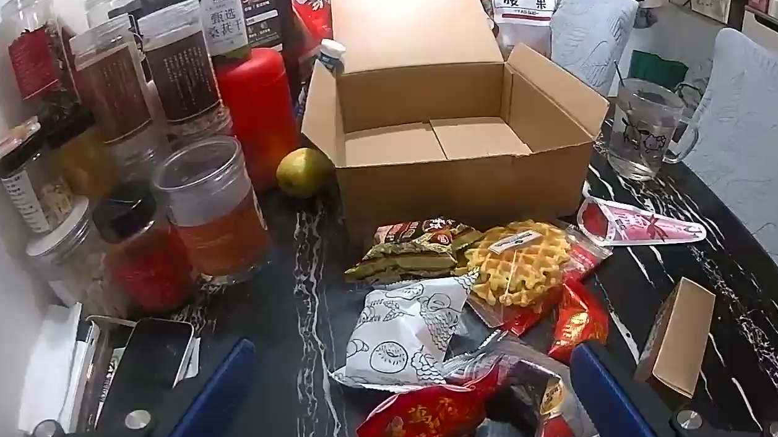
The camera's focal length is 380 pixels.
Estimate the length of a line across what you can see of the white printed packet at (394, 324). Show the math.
Physical size ≈ 6.2 cm
Edges: (360, 313), (449, 343)
Apparent size = sqrt((449 - 360)^2 + (343 - 313)^2) = 94 px
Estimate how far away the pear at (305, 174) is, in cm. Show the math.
Physical size ≈ 5.4 cm
Edges: (286, 155), (322, 191)
Apparent size = sqrt((322 - 286)^2 + (191 - 155)^2) = 51 px
Depth = focal length * physical size / apparent size = 380 * 5.4 / 51 = 40.2 cm
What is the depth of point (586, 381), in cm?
9.5
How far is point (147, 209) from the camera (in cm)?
25.2
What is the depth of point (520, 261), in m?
0.27
